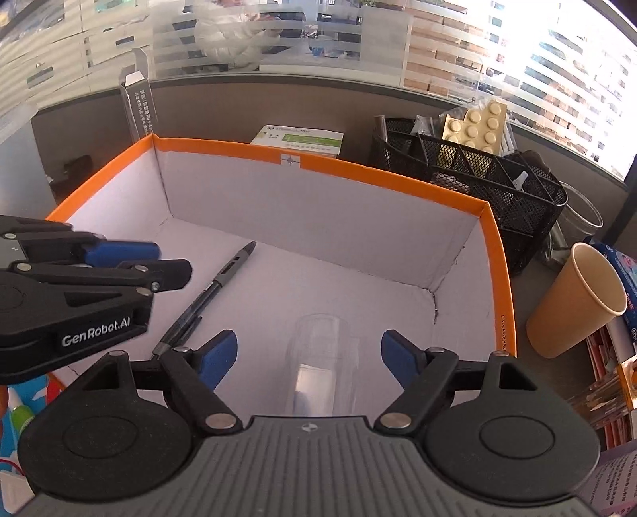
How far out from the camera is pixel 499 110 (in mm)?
232

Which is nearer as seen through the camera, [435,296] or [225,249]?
[435,296]

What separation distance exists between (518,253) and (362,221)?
0.574 ft

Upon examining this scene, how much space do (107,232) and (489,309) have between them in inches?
11.31

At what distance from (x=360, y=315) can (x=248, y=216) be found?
130mm

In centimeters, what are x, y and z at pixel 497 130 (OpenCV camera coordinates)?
(20.1, -14.2, 24.3)

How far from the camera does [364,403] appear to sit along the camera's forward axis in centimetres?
18.2

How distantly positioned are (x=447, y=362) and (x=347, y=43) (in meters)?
0.297

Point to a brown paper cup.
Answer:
(577, 302)

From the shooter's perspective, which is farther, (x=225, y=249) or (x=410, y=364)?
(x=225, y=249)

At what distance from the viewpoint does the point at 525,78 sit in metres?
0.205

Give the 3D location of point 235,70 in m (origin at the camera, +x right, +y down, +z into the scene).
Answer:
(-0.081, -0.218, 0.277)

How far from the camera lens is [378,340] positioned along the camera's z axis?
0.707ft

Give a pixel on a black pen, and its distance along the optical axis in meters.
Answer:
[223, 282], 0.238 meters

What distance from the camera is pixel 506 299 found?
12.2 cm

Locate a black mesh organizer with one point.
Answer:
(478, 175)

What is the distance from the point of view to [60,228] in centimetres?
12.7

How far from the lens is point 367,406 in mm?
180

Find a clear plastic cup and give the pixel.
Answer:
(323, 358)

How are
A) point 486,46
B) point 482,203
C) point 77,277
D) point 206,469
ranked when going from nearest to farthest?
point 206,469 < point 77,277 < point 482,203 < point 486,46

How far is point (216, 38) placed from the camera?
0.810 ft
